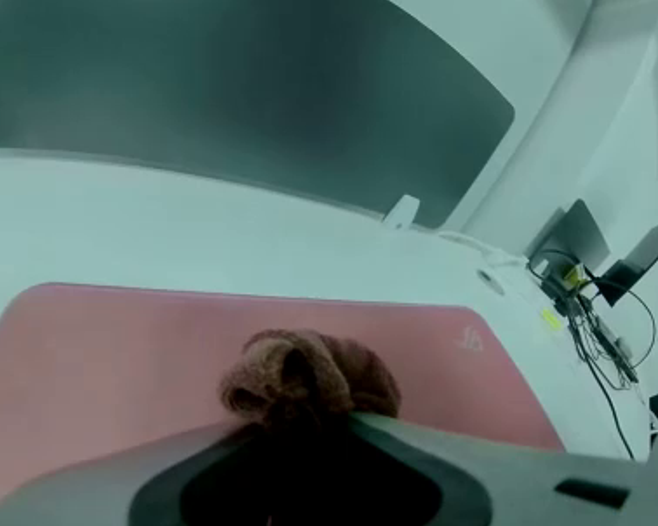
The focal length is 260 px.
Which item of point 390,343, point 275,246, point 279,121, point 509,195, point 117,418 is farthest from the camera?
point 509,195

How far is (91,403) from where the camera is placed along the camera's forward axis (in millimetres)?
82

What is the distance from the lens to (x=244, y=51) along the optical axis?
0.21 metres

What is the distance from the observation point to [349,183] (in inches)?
13.59

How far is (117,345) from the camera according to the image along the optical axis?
0.358 ft

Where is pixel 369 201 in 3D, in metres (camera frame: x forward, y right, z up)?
(0.375, 0.059, 0.089)

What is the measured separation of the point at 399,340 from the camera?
0.21m

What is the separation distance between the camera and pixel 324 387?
91 millimetres

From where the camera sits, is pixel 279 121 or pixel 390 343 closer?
pixel 390 343

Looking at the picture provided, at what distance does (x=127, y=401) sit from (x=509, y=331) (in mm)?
422

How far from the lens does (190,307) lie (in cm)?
15.0

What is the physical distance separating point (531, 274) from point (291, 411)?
2.048ft

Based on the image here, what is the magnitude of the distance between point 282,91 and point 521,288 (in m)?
0.56

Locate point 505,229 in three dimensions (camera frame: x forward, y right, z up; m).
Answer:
(0.764, 0.560, 0.116)

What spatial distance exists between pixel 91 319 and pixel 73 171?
0.20m

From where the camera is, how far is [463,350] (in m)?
0.24

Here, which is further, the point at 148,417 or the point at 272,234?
the point at 272,234

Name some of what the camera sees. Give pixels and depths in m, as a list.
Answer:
- brown cloth (310, 378): 0.091 m
